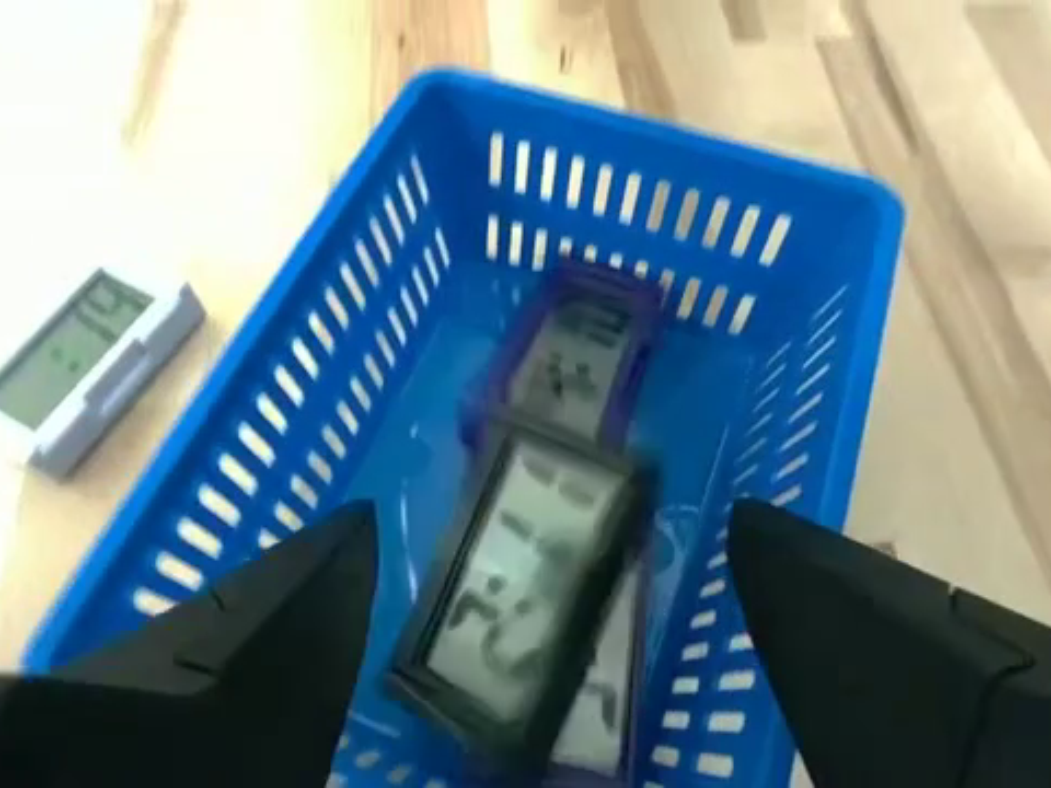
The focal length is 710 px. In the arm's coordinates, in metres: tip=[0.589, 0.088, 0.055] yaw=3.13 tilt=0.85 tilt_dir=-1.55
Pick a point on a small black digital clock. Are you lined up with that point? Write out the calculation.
Small black digital clock: pixel (522, 574)
Where the gripper would land if lowered vertically: (554, 583)
Gap right in the picture ≈ -0.006 m
Gap up in the picture ≈ 0.002 m
Picture right, in the arm's axes = (cos(yaw), sin(yaw)) = (cos(3.13), sin(3.13)) = (-1.000, 0.012)
Picture up, in the arm's axes = (-sin(yaw), cos(yaw)) = (-0.012, -1.000)
Move = gap right × picture right + gap up × picture up = -0.006 × (-1.000, 0.012) + 0.002 × (-0.012, -1.000) = (0.006, -0.002) m
Target = tip + move = (0.589, 0.088) + (0.006, -0.002) = (0.595, 0.086) m
Distance to move = √(0.006² + (-0.002)²) = 0.006 m
Lined up (within 0.02 m)? 0.006 < 0.02, so yes
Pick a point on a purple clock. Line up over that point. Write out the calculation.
Purple clock: pixel (574, 362)
Where the gripper would land if lowered vertically: (554, 583)
Gap right in the picture ≈ 0.008 m
Gap up in the picture ≈ 0.058 m
Picture right, in the arm's axes = (cos(yaw), sin(yaw)) = (cos(3.13), sin(3.13)) = (-1.000, 0.012)
Picture up, in the arm's axes = (-sin(yaw), cos(yaw)) = (-0.012, -1.000)
Move = gap right × picture right + gap up × picture up = 0.008 × (-1.000, 0.012) + 0.058 × (-0.012, -1.000) = (-0.009, -0.058) m
Target = tip + move = (0.589, 0.088) + (-0.009, -0.058) = (0.580, 0.030) m
Distance to move = √((-0.009)² + (-0.058)²) = 0.059 m
Lined up before moving (within 0.02 m)? 0.059 ≥ 0.02, so no
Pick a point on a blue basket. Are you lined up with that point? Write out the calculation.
Blue basket: pixel (338, 416)
Where the gripper would land if lowered vertically: (554, 583)
Gap right in the picture ≈ -0.049 m
Gap up in the picture ≈ 0.042 m
Picture right, in the arm's axes = (cos(yaw), sin(yaw)) = (cos(3.13), sin(3.13)) = (-1.000, 0.012)
Picture up, in the arm's axes = (-sin(yaw), cos(yaw)) = (-0.012, -1.000)
Move = gap right × picture right + gap up × picture up = -0.049 × (-1.000, 0.012) + 0.042 × (-0.012, -1.000) = (0.048, -0.043) m
Target = tip + move = (0.589, 0.088) + (0.048, -0.043) = (0.637, 0.045) m
Distance to move = √(0.048² + (-0.043)²) = 0.064 m
Lined up (within 0.02 m)? 0.064 ≥ 0.02, so no
